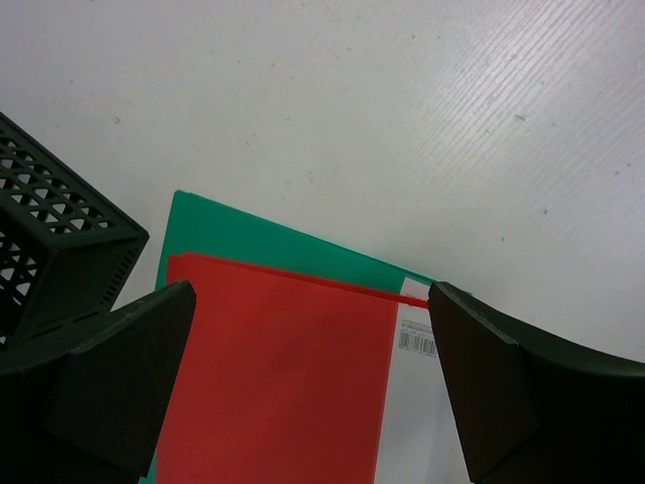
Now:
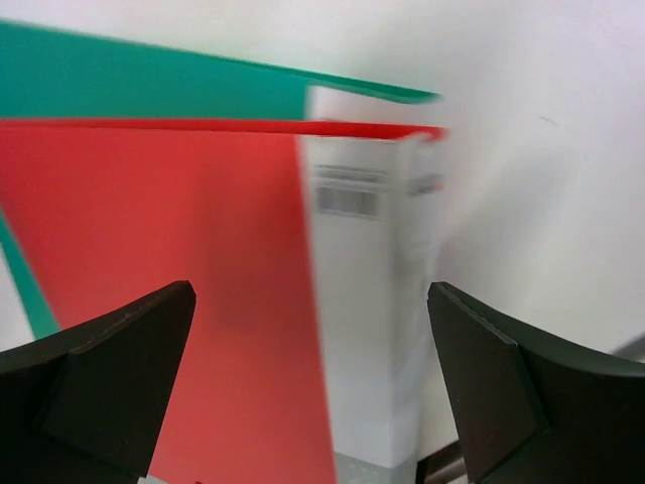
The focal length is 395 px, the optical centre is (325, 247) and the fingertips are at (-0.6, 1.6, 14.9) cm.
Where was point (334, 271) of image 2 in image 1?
[400, 386]
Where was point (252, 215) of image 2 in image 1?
[352, 341]
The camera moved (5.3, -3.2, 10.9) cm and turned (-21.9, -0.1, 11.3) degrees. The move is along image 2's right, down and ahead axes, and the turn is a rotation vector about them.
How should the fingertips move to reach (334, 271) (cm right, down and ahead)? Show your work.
Same point in image 1: (400, 386)
Lens distortion: small
Without the rotation = (400, 386) rotated by (21.9, 0.1, -11.3) degrees = (407, 214)
Shift in x = 407 - 334 = 73 px
Pixels from centre = 407 - 325 = 82 px
Depth = (focal length * move right - pixels from centre * move ahead) / shift = (395 * 5.3 - 82 * 10.9) / 73 = (2093.5 - 893.8) / 73 = 1199.7 / 73 = 16.4 cm
Right of the camera = (x - centre x) * depth / focal length = (334 - 325) * 16.4 / 395 = 0.4 cm
Down from the camera = (y - centre y) * depth / focal length = (271 - 247) * 16.4 / 395 = 1.0 cm
Offset = (right, down, depth) - fingertips = (0.4, 1.0, 16.4) - (-0.6, 1.6, 14.9) = (1.0, -0.6, 1.5) cm
Between the fingers? maybe
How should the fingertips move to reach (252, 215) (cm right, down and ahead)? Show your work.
Same point in image 1: (352, 341)
Lens distortion: small
Without the rotation = (352, 341) rotated by (21.9, 0.1, -11.3) degrees = (355, 182)
Shift in x = 355 - 252 = 103 px
Pixels from centre = 355 - 325 = 30 px
Depth = (focal length * move right - pixels from centre * move ahead) / shift = (395 * 5.3 - 30 * 10.9) / 103 = (2093.5 - 327) / 103 = 1766.5 / 103 = 17.2 cm
Right of the camera = (x - centre x) * depth / focal length = (252 - 325) * 17.2 / 395 = -3.2 cm
Down from the camera = (y - centre y) * depth / focal length = (215 - 247) * 17.2 / 395 = -1.4 cm
Offset = (right, down, depth) - fingertips = (-3.2, -1.4, 17.2) - (-0.6, 1.6, 14.9) = (-2.6, -3.0, 2.3) cm
Between the fingers? no
